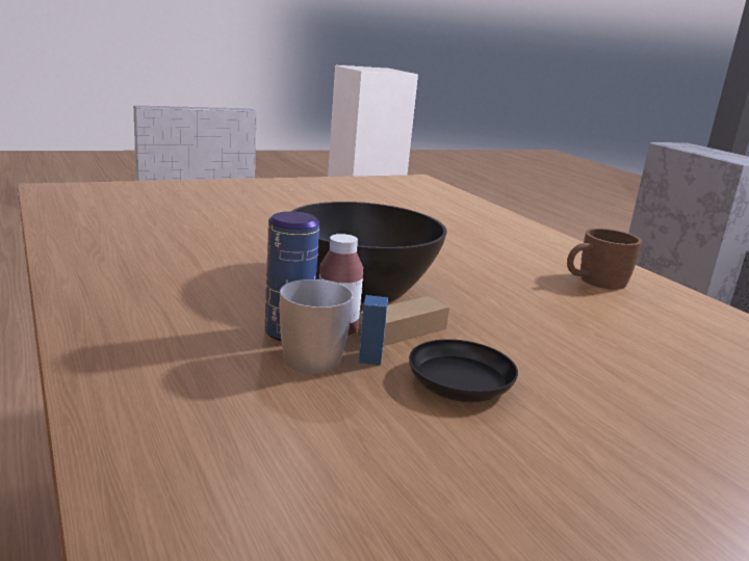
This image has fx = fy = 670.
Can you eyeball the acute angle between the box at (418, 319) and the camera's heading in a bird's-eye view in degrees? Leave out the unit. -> 50
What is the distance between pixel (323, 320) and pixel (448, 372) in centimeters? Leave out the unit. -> 14.4
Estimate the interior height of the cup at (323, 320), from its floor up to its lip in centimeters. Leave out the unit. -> 7.3
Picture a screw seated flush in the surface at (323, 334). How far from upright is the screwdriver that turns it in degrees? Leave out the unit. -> 86
